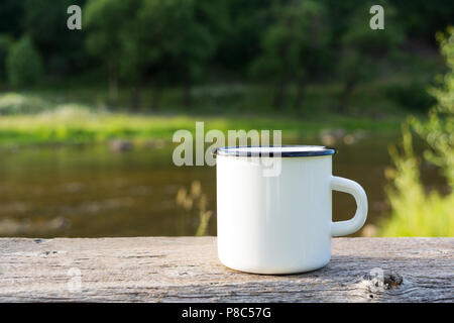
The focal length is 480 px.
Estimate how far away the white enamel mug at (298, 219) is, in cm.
84.7
